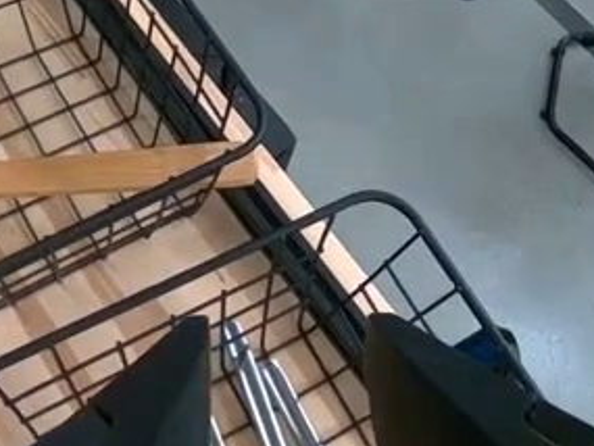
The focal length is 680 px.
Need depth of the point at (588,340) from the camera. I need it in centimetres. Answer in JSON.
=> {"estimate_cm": 139.1}
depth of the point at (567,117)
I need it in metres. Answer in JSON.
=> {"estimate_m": 1.629}
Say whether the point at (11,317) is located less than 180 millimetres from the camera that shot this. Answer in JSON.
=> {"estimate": false}
